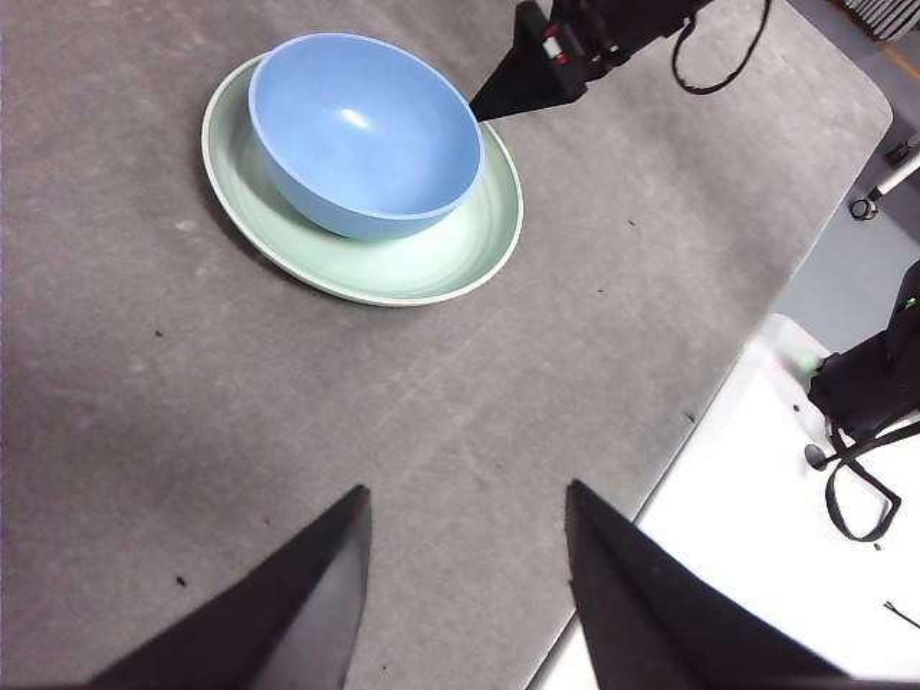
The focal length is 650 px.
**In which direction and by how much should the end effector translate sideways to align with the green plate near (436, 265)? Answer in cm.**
2.3 cm to the left

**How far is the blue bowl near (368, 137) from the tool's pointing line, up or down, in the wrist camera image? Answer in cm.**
4.9 cm up

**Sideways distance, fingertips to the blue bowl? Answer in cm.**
6.9 cm to the left

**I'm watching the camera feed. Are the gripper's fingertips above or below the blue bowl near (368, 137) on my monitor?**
below

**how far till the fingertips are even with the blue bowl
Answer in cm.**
roughly 35.3 cm

